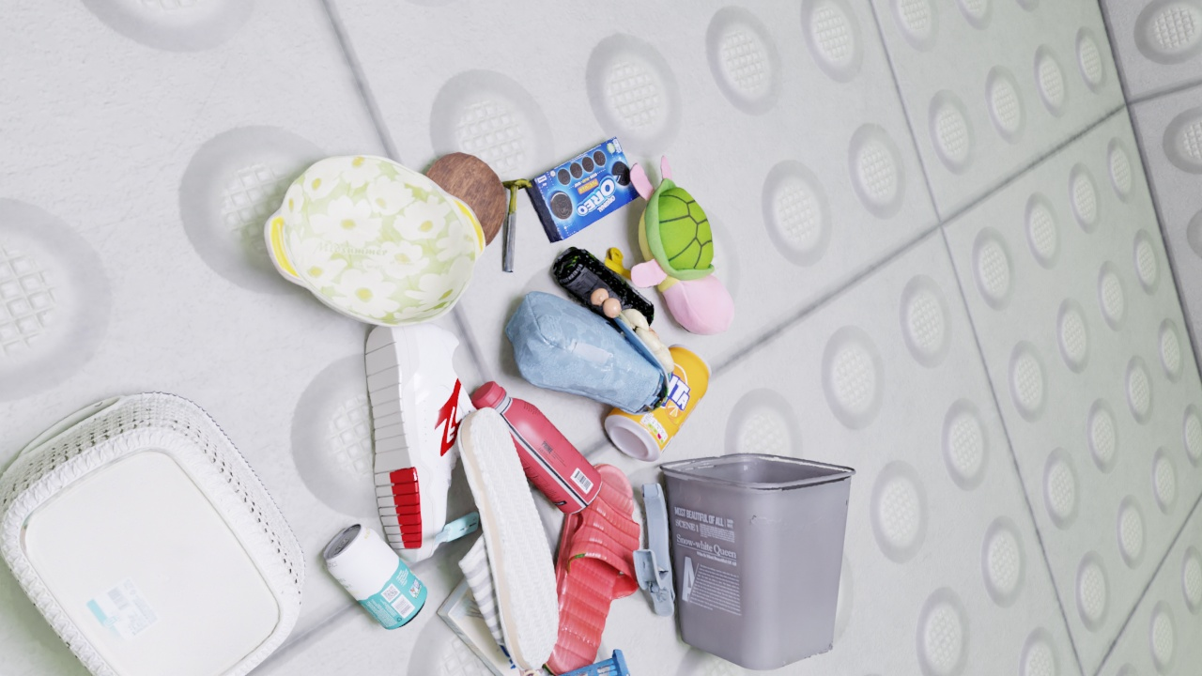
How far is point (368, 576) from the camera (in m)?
0.81
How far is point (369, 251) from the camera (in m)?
0.81
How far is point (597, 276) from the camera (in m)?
1.01
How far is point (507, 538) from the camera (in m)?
0.85
